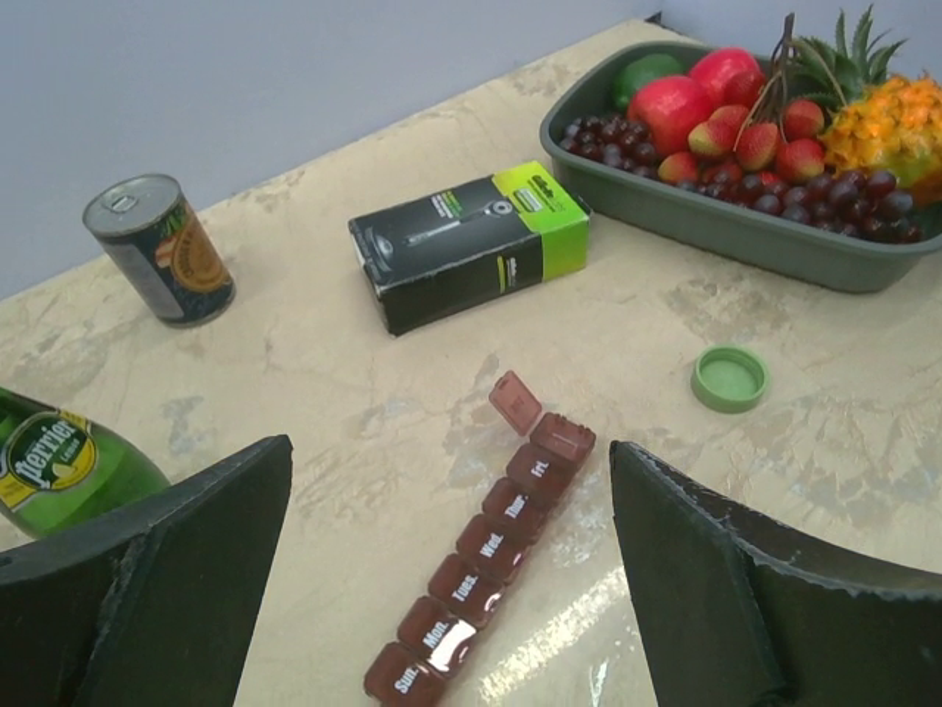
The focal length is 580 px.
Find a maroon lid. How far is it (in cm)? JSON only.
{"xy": [518, 405], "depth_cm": 38.1}
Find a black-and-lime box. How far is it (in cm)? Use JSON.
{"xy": [449, 251], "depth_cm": 45.6}
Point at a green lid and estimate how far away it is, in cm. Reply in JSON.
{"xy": [730, 376], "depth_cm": 41.7}
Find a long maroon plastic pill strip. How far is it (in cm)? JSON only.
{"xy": [409, 673], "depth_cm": 29.6}
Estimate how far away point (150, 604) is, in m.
0.08
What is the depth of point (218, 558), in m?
0.10
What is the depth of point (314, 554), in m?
0.37
